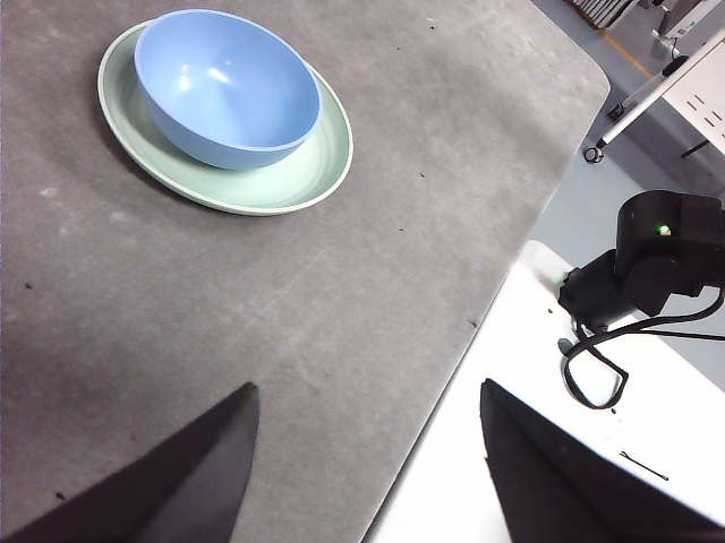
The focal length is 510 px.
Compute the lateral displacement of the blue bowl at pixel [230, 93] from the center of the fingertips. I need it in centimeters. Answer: 12 cm to the left to line up with the blue bowl.
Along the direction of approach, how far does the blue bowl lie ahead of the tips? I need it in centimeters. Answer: 37 cm forward.
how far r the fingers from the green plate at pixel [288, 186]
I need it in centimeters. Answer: 33 cm from the fingertips.
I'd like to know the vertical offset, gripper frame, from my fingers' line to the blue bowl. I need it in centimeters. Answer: Offset is 6 cm up.
